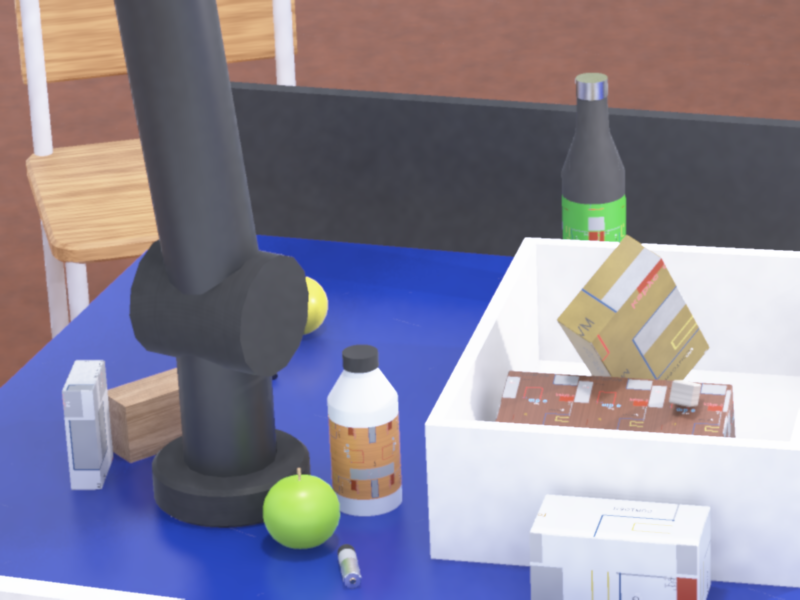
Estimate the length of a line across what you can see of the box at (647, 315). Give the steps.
Actual size ≈ 10.1 cm
Edge pixels: (598, 375), (674, 283)
Size in the image = √((674 - 598)² + (375 - 283)²) = 119 px
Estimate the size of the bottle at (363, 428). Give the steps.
Actual size ≈ 14.4 cm
Edge pixels: (359, 344), (368, 515)
Size in the image = √((368 - 359)² + (515 - 344)²) = 171 px
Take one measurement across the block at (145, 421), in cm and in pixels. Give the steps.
Actual size ≈ 6.8 cm
Edge pixels: (142, 379), (148, 456)
Size in the image = √((148 - 142)² + (456 - 379)²) = 77 px
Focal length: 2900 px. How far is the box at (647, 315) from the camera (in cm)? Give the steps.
Distance from the camera = focal length × actual size / size in the image = 2900 × 10.1 / 119 = 246.1 cm
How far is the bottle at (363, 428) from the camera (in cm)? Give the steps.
Distance from the camera = focal length × actual size / size in the image = 2900 × 14.4 / 171 = 244.2 cm
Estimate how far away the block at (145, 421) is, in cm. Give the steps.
Distance from the camera = focal length × actual size / size in the image = 2900 × 6.8 / 77 = 256.1 cm
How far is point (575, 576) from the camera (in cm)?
224.0
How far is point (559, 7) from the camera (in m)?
6.51
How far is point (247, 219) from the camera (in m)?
2.35
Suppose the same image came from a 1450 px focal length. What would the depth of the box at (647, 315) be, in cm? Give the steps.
Distance from the camera = focal length × actual size / size in the image = 1450 × 10.1 / 119 = 123.1 cm
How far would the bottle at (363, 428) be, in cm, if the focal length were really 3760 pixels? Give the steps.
Distance from the camera = focal length × actual size / size in the image = 3760 × 14.4 / 171 = 316.6 cm
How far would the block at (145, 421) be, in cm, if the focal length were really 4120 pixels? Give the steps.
Distance from the camera = focal length × actual size / size in the image = 4120 × 6.8 / 77 = 363.8 cm
